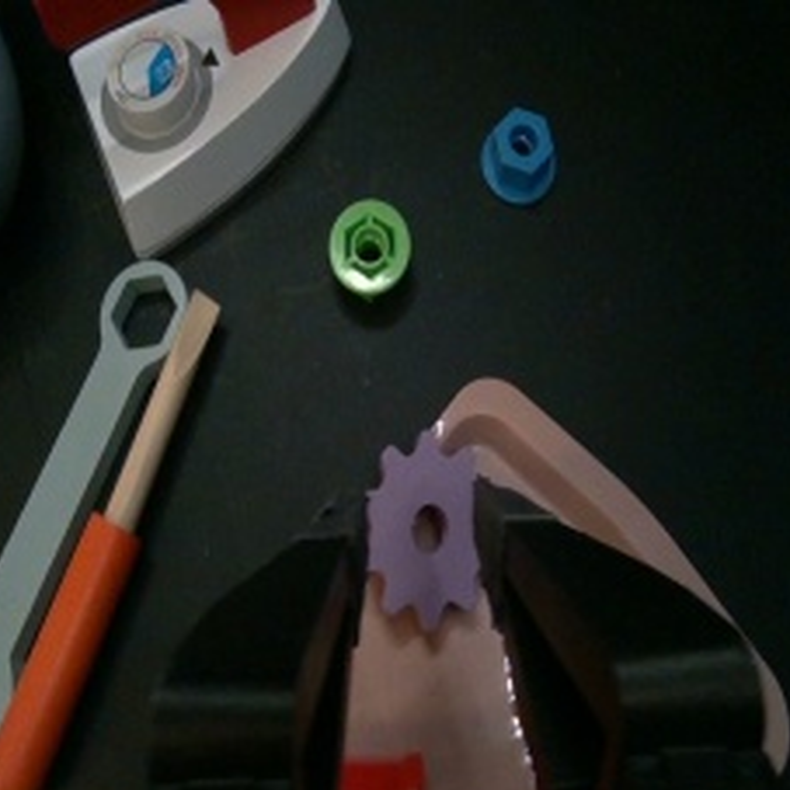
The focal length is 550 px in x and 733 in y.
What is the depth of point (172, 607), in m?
0.202
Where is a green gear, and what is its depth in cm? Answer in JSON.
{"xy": [367, 248], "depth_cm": 23.1}
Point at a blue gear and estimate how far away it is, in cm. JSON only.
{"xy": [516, 151], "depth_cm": 24.8}
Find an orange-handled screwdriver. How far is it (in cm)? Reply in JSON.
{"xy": [92, 645], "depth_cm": 18.7}
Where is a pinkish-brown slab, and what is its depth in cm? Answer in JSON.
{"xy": [610, 492], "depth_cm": 20.5}
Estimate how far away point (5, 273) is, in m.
0.237
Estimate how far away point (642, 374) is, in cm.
22.6
